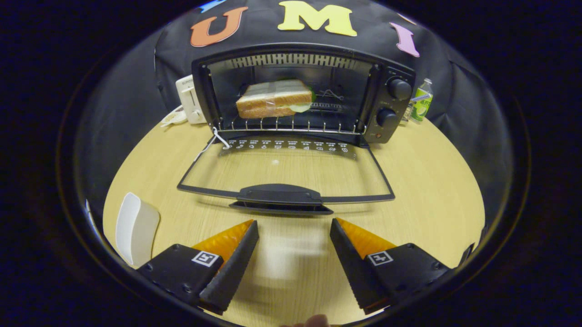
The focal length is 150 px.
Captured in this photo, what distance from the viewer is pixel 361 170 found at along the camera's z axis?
0.226m

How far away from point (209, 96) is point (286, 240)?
27.1 cm

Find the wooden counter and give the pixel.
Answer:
[423,181]

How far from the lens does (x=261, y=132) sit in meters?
0.255

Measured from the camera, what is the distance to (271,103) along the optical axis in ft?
0.622

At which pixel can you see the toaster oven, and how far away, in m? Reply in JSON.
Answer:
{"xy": [303, 93], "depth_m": 0.185}

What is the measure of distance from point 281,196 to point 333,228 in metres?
0.069

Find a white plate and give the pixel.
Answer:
(135, 227)

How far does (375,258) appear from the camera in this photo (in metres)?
0.061

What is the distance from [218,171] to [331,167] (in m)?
0.187

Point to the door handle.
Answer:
[279,194]

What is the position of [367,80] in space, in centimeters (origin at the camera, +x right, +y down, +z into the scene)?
(11.0, -15.0, 16.6)

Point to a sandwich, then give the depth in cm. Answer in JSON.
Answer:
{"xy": [274, 99], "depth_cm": 18.5}

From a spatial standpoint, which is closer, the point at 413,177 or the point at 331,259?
the point at 331,259

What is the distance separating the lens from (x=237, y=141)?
0.904 ft

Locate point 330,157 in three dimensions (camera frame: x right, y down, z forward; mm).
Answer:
(60, -17, 248)

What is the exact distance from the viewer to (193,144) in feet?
0.902

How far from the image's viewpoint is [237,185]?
0.666 feet

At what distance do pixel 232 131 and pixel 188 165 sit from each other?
0.389ft

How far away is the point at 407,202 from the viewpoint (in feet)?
0.577

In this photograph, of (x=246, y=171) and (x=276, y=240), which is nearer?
(x=276, y=240)

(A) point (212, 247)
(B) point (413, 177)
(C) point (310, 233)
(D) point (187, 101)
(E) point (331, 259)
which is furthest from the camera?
(D) point (187, 101)
